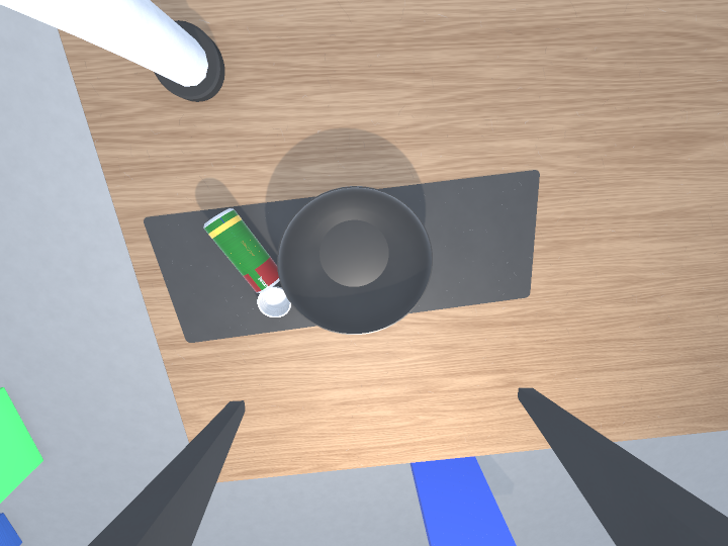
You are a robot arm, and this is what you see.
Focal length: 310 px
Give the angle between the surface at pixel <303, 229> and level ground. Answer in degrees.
41
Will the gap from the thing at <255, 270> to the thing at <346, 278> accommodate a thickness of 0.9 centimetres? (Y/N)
Y
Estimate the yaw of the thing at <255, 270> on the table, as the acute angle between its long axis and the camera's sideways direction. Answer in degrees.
59
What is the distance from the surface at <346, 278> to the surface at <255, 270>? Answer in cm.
15.4
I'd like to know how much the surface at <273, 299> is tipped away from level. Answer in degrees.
1
